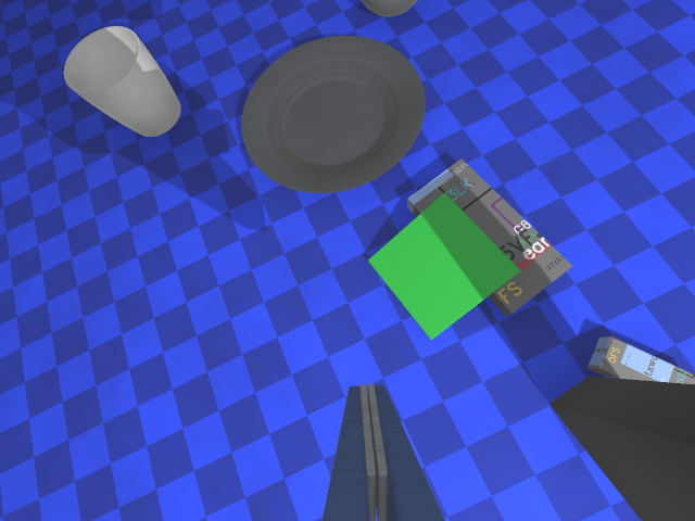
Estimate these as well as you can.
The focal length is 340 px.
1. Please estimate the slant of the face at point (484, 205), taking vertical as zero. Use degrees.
90
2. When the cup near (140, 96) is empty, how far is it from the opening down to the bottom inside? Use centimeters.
5.9
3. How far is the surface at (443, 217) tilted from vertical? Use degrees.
73
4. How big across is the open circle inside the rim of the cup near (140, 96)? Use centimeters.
6.5
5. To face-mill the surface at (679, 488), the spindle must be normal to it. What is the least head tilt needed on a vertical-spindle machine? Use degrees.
90
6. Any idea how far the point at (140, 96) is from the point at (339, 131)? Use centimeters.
16.8
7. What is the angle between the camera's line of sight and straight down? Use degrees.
18
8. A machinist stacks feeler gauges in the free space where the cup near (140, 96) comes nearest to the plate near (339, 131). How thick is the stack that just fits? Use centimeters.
7.3
